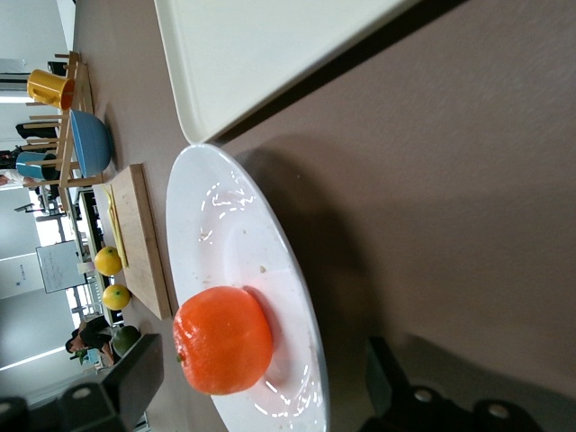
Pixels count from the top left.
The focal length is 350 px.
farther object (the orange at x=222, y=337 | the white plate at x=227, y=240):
the white plate
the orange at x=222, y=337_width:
6.0 cm
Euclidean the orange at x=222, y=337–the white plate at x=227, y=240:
8.0 cm
